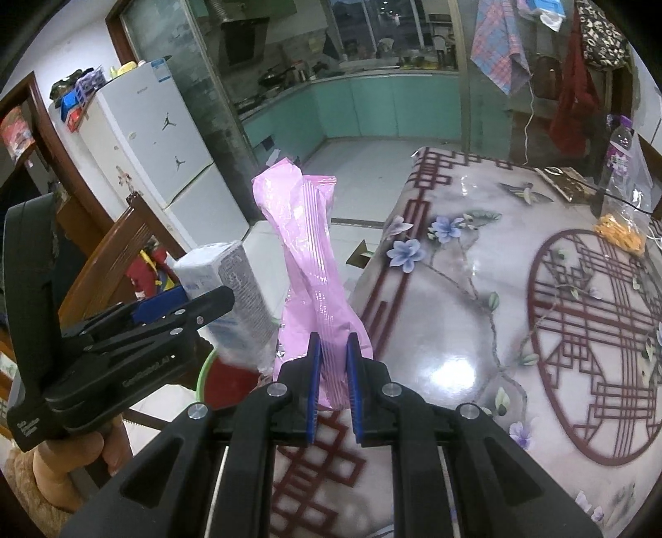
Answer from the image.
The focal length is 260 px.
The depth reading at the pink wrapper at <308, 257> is 0.125 m.
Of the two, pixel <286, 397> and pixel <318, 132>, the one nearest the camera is pixel <286, 397>.
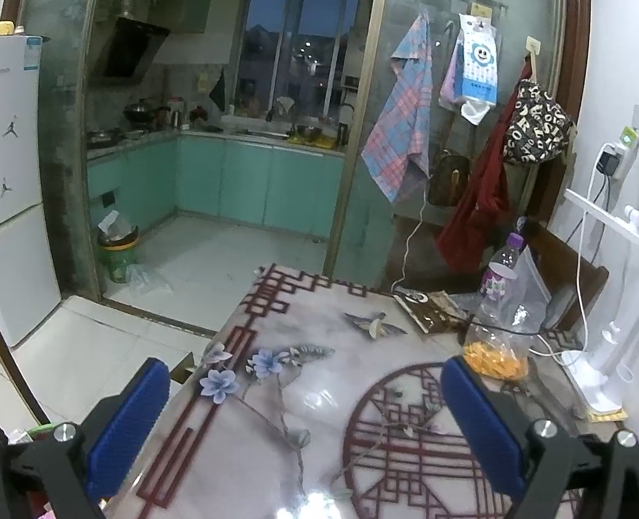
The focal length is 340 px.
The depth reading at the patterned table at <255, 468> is 0.350 m.
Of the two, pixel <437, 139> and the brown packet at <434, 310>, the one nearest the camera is the brown packet at <434, 310>.
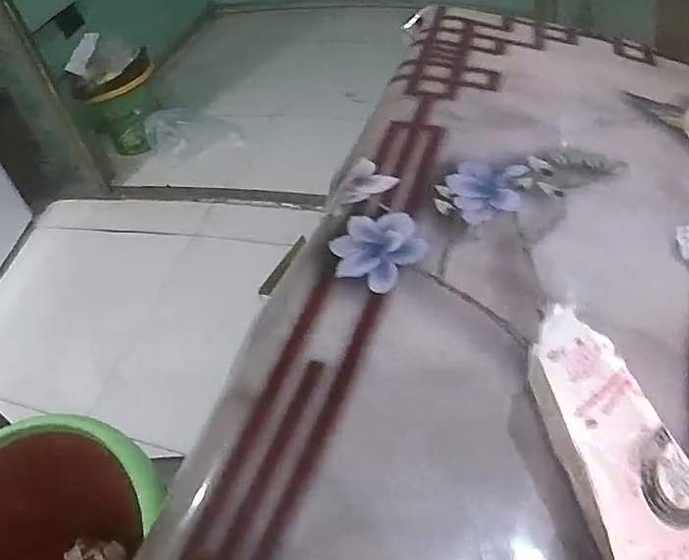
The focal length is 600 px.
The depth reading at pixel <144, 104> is 1.808 m.
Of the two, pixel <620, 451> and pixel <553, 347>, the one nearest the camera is pixel <620, 451>.
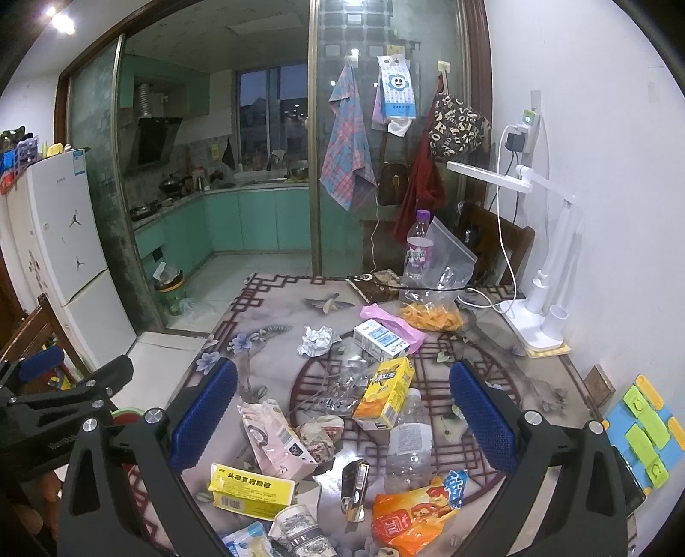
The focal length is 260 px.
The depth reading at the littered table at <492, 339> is 0.554 m.
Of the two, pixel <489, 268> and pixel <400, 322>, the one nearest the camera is pixel <400, 322>.
